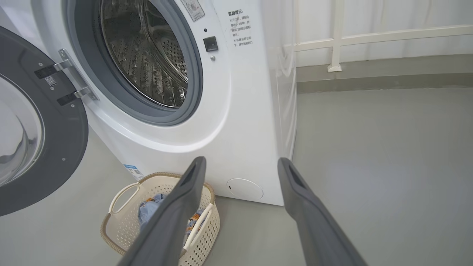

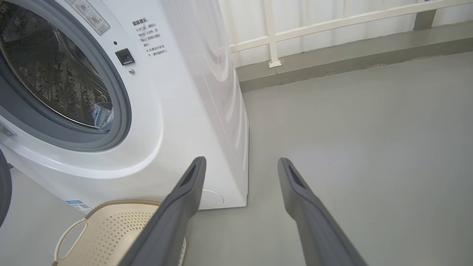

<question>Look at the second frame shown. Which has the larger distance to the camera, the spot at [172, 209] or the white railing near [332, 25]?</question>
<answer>The white railing near [332, 25]</answer>
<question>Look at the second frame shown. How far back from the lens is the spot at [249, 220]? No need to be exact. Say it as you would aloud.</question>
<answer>Forty-nine centimetres</answer>
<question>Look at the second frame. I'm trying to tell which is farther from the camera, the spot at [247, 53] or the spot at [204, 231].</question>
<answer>The spot at [247, 53]</answer>
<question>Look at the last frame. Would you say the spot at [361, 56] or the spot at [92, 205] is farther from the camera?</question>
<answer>The spot at [361, 56]</answer>
